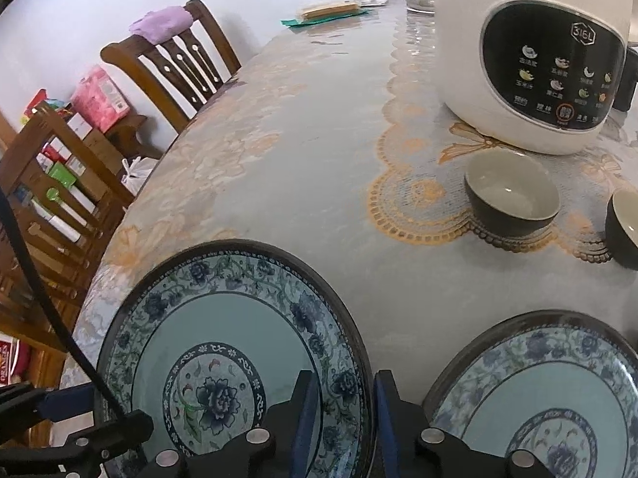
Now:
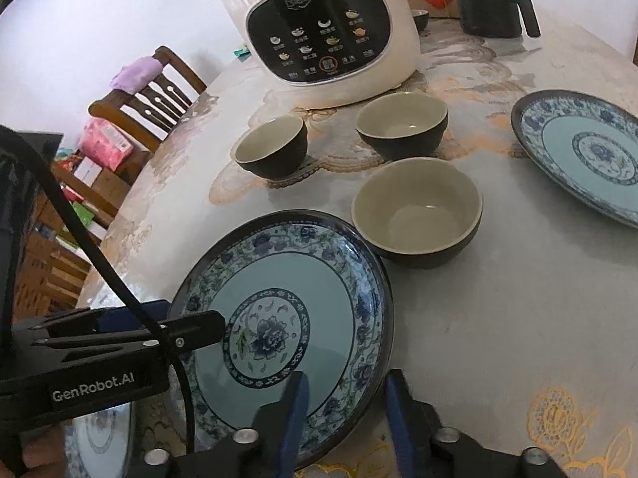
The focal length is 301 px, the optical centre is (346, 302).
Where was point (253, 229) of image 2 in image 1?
[532, 325]
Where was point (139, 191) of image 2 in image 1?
[183, 165]
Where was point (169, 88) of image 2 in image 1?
[194, 47]
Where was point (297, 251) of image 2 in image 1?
[576, 363]
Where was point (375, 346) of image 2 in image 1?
out of view
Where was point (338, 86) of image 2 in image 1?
[553, 136]
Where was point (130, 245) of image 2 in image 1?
hidden
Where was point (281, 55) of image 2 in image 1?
[523, 73]
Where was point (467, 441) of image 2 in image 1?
on the gripper
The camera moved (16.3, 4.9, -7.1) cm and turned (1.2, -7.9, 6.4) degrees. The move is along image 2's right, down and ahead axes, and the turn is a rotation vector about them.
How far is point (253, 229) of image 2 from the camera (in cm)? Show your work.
Match in image 1: (532, 325)
Lens distortion: too large to triangulate
Estimated depth ≈ 17.9 cm
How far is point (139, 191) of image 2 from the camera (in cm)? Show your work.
Match in image 1: (183, 165)
Lens distortion: too large to triangulate
Estimated depth ≈ 34.7 cm
